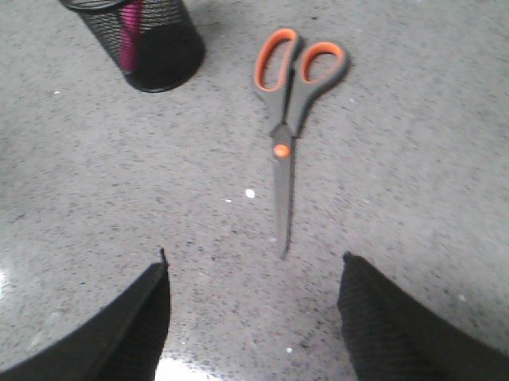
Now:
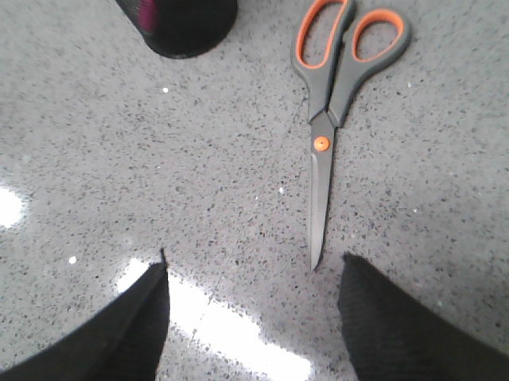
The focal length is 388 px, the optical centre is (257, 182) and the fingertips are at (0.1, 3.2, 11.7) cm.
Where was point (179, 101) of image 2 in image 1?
[157, 126]
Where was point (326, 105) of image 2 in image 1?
[283, 120]
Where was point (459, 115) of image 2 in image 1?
[394, 121]
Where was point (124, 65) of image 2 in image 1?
[107, 100]
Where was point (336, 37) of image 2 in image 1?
[288, 65]
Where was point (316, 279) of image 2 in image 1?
[284, 267]
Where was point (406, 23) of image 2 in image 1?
[345, 52]
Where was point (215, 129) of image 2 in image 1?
[190, 147]
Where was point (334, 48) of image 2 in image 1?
[287, 74]
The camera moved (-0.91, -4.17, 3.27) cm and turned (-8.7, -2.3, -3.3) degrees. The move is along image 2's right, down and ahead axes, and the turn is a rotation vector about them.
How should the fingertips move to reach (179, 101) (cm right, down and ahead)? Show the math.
In image 1: (157, 126)
Lens distortion: small
With the camera's turn undone = (157, 126) rotated by (8.7, 2.3, 3.3) degrees = (175, 59)
Parallax in y = 59 - 101 = -42 px
Pixels from centre = 59 - 182 = -123 px
Depth = (focal length * move down - pixels from centre * move ahead) / parallax = (388 * (-4.17) - (-123) * 3.27) / (-42) = (-1617.96 - (-402.21)) / (-42) = -1215.75 / (-42) = 28.9 cm
Right of the camera = (x - centre x) * depth / focal length = (179 - 257) * 28.9 / 388 = -5.8 cm
Down from the camera = (y - centre y) * depth / focal length = (101 - 182) * 28.9 / 388 = -6.0 cm
From the fingertips = (right, down, depth) - fingertips = (-5.8, -6.0, 28.9) - (0.1, 3.2, 11.7) = (-5.9, -9.2, 17.2) cm
Would the fingertips close on that exact spot? no
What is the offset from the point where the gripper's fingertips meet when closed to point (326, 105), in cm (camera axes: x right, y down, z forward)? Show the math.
In image 1: (283, 120)
Lens distortion: small
With the camera's turn undone = (283, 120) rotated by (8.7, 2.3, 3.3) degrees = (305, 59)
Parallax in y = 59 - 105 = -46 px
Pixels from centre = 59 - 182 = -123 px
Depth = (focal length * move down - pixels from centre * move ahead) / parallax = (388 * (-4.17) - (-123) * 3.27) / (-46) = (-1617.96 - (-402.21)) / (-46) = -1215.75 / (-46) = 26.4 cm
Right of the camera = (x - centre x) * depth / focal length = (326 - 257) * 26.4 / 388 = 4.7 cm
Down from the camera = (y - centre y) * depth / focal length = (105 - 182) * 26.4 / 388 = -5.2 cm
From the fingertips = (right, down, depth) - fingertips = (4.7, -5.2, 26.4) - (0.1, 3.2, 11.7) = (4.6, -8.4, 14.7) cm
Would the fingertips close on that exact spot? no
